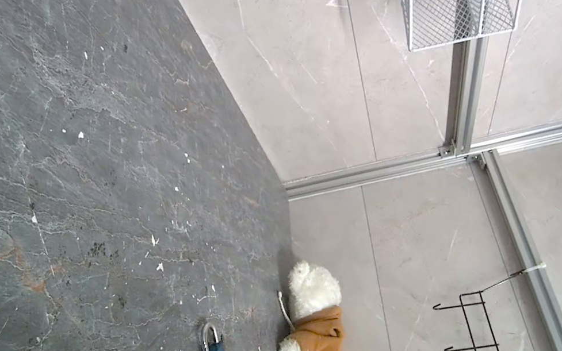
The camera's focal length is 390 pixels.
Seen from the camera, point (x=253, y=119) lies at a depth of 79 cm.
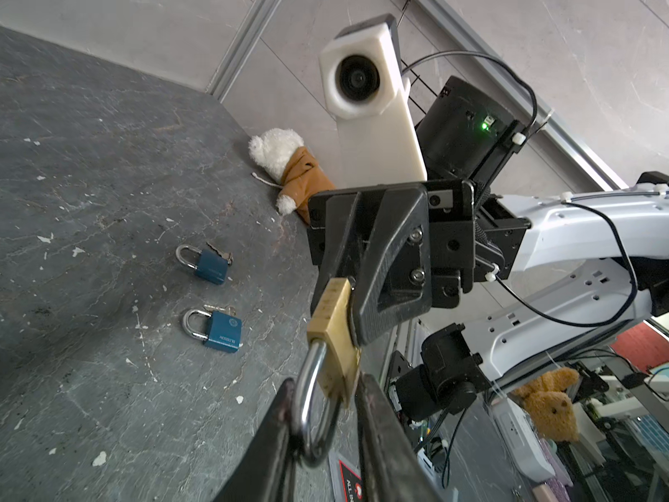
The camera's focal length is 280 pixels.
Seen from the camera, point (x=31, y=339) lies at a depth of 20 cm.
